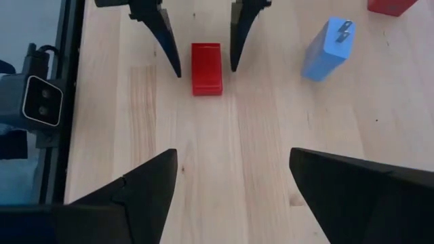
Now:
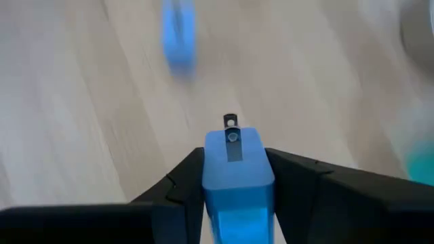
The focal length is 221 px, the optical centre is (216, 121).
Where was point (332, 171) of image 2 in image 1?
on the gripper
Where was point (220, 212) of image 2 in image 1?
moved
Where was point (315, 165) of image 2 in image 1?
on the gripper
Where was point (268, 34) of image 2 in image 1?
[393, 74]
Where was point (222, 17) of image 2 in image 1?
[354, 51]
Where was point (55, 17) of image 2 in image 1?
[222, 17]
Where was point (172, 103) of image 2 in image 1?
[299, 107]
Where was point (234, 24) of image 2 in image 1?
[363, 59]
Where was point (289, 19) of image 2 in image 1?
[414, 67]
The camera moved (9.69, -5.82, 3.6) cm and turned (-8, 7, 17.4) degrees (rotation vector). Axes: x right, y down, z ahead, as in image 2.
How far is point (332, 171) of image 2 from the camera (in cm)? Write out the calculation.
In image 1: it moves with the camera, so can't triangulate
Depth ≈ 6.8 cm
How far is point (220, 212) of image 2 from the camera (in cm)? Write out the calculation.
In image 1: it moved, so can't triangulate
Depth ≈ 7.9 cm
